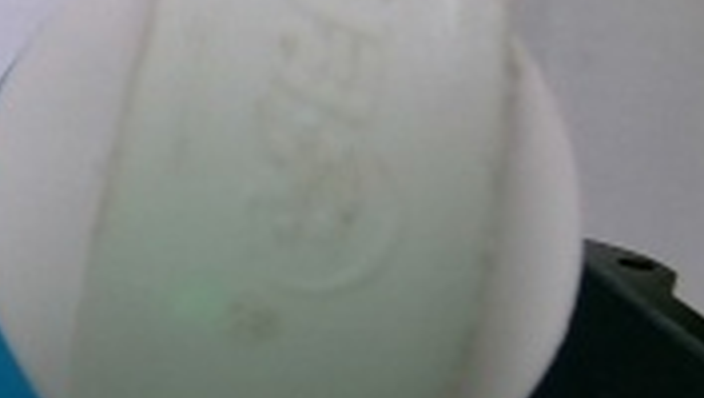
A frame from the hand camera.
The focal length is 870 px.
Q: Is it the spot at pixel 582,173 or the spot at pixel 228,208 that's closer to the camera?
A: The spot at pixel 228,208.
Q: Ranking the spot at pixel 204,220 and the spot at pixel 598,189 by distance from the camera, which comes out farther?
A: The spot at pixel 598,189.
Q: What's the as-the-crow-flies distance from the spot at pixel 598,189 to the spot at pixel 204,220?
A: 8.8 inches.
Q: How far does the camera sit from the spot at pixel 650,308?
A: 3.8 inches.
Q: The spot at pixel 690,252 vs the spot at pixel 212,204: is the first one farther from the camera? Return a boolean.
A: True
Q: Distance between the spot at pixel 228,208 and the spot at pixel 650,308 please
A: 2.1 inches.
